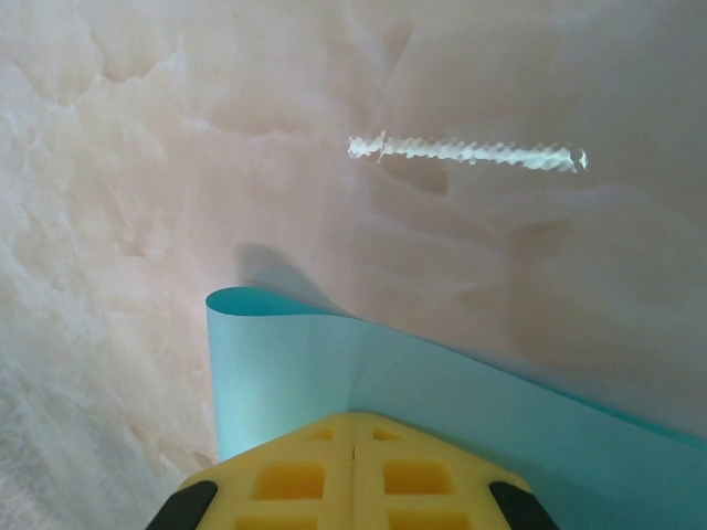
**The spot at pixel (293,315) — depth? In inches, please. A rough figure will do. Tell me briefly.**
Along the camera's viewing axis, the spot at pixel (293,315) is 3 in out.

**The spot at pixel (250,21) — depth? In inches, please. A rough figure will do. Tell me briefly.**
Along the camera's viewing axis, the spot at pixel (250,21) is 3 in out.

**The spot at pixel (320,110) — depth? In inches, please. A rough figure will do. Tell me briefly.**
Along the camera's viewing axis, the spot at pixel (320,110) is 3 in out.

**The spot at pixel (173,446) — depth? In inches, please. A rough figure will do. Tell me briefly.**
Along the camera's viewing axis, the spot at pixel (173,446) is 6 in out.

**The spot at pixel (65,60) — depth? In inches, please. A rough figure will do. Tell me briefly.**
Along the camera's viewing axis, the spot at pixel (65,60) is 4 in out.

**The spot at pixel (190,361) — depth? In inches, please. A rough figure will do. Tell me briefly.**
Along the camera's viewing axis, the spot at pixel (190,361) is 5 in out.

